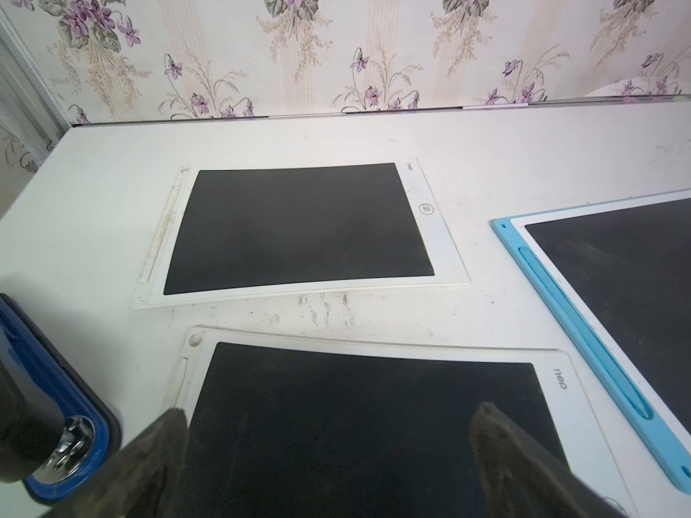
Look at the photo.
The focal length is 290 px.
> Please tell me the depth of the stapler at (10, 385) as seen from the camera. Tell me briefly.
12.6cm, roughly.
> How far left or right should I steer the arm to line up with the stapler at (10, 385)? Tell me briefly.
14.0cm to the left, roughly.
